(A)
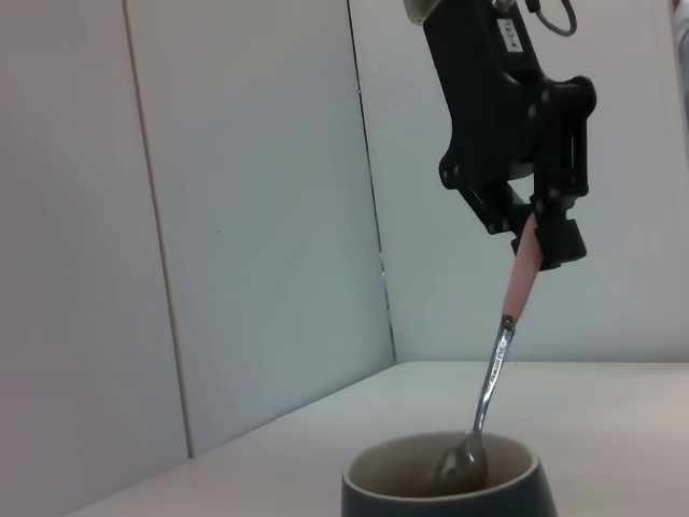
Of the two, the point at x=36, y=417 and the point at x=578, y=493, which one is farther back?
the point at x=36, y=417

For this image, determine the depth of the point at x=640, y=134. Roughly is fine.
0.71 m

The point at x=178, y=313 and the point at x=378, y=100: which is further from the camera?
the point at x=378, y=100

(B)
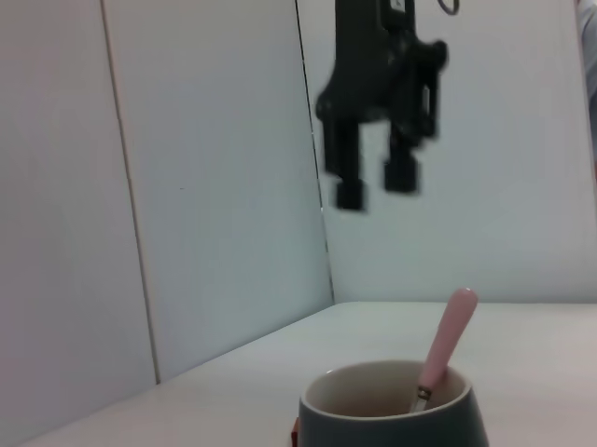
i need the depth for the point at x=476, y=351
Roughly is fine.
0.58 m

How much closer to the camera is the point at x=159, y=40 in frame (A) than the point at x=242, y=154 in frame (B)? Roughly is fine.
0.13 m

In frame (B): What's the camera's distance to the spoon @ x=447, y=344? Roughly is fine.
0.27 m

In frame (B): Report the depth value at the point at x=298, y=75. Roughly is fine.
0.90 m

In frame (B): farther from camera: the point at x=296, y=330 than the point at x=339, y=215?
no

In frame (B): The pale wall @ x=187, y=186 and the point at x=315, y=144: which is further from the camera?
the point at x=315, y=144

